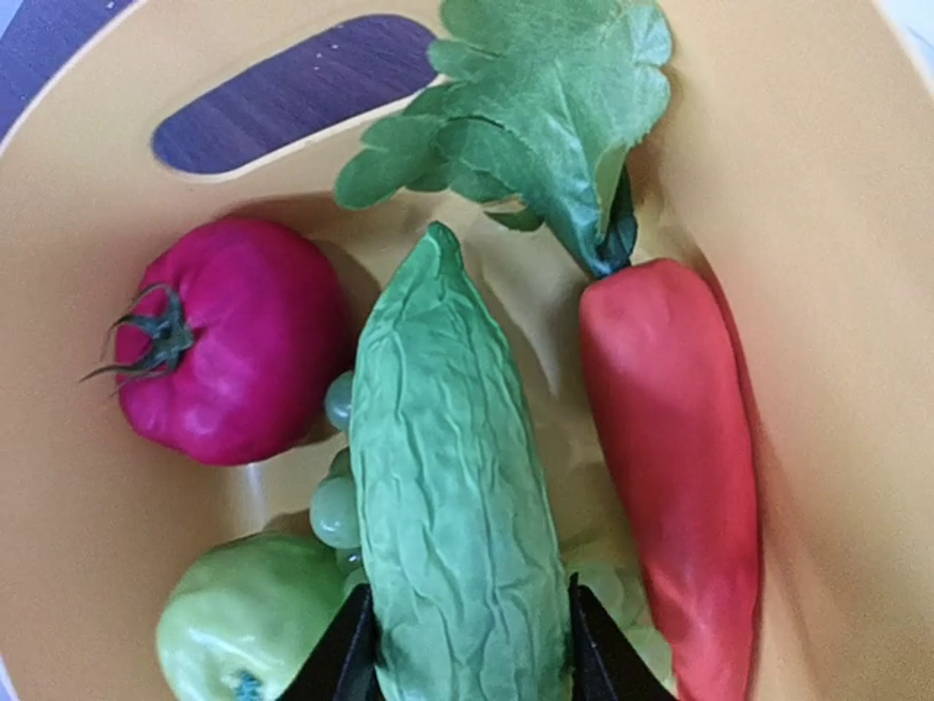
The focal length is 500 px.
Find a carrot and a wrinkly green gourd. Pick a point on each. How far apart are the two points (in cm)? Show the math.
Carrot: pixel (672, 438), depth ≈ 11.1 cm
Wrinkly green gourd: pixel (453, 482), depth ≈ 7.6 cm
Gap in the image plane ≈ 5.1 cm
Depth gap = 11.1 − 7.6 = 3.5 cm
Distance = √(gap in the image plane² + depth gap²) = √(5.1² + 3.5²) = 6.2 cm
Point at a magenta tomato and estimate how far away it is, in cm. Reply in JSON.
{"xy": [226, 342], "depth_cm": 11.6}
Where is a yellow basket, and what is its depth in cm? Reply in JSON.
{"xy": [817, 219], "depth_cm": 6.9}
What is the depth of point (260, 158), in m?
0.120
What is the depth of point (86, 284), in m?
0.120
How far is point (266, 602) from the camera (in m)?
0.106
